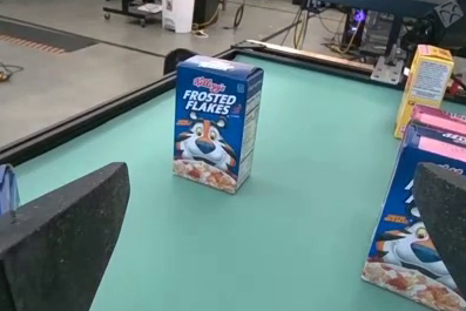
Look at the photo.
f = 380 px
**Is the yellow box located at (432,63) closer to the image's right edge than to its left edge?**
yes

**Does the yellow box located at (432,63) fall inside the right half of the frame?**
yes

